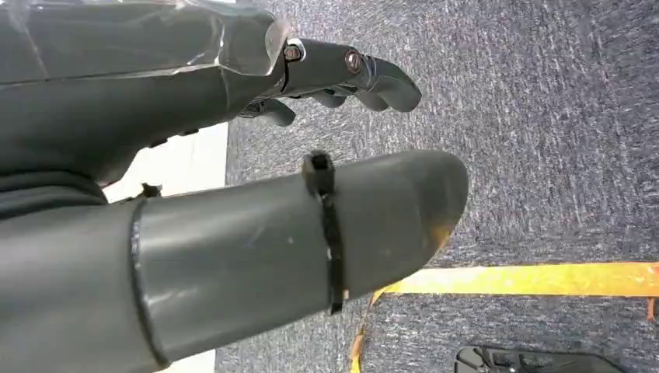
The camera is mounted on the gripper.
Query: Give me the depth of the point at (464, 134). Use inches.
Result: 23.1 in
Query: Which is nearer to the camera, would you say: the point at (440, 351) or the point at (622, 92)?
Result: the point at (622, 92)
Query: Where along the depth axis is the point at (453, 130), counting from the camera, in inches?
Result: 23.7 in
Query: Nearer to camera: the point at (462, 330), or the point at (372, 353)?
Result: the point at (462, 330)
